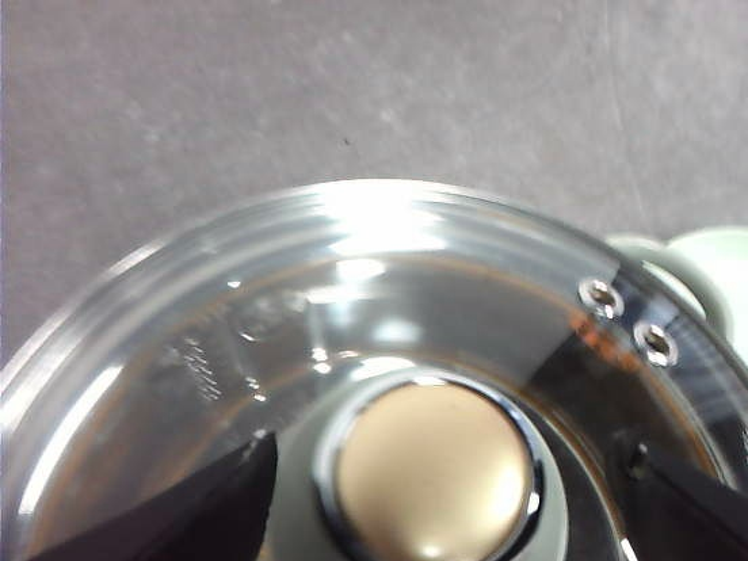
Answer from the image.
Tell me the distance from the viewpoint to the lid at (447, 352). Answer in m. Looks like 0.243 meters.
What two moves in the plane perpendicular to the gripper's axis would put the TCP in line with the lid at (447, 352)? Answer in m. Go 0.002 meters to the right and 0.023 meters down.
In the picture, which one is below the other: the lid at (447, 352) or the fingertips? The fingertips appear below the lid at (447, 352) in the picture.
